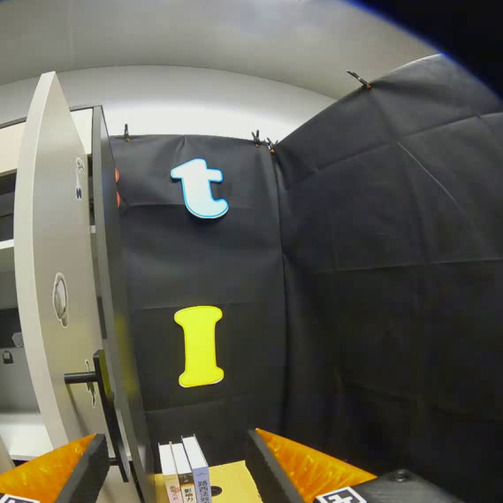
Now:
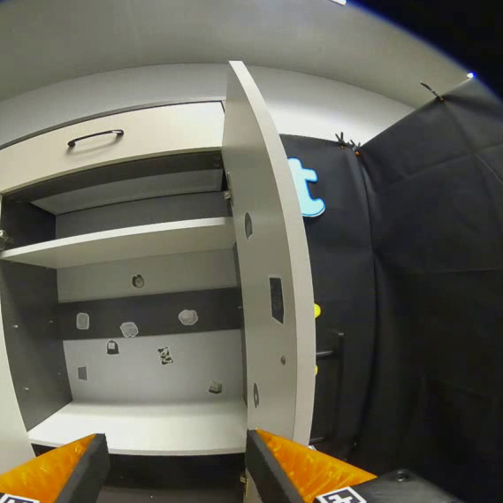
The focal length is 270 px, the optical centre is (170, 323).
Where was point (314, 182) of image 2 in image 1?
[218, 182]
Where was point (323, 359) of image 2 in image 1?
[229, 362]
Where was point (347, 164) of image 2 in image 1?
[260, 163]
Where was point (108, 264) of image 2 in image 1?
[1, 276]
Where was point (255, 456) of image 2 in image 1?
on the gripper
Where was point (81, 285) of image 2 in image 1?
out of view
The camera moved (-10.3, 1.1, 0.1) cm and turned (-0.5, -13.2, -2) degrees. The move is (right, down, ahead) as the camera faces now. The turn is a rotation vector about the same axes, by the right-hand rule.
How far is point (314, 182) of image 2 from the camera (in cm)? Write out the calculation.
In image 1: (218, 182)
Lens distortion: too large to triangulate
Depth by eye ≈ 45.2 cm
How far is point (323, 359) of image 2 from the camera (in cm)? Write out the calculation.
In image 1: (229, 362)
Lens distortion: too large to triangulate
Depth by eye ≈ 51.2 cm
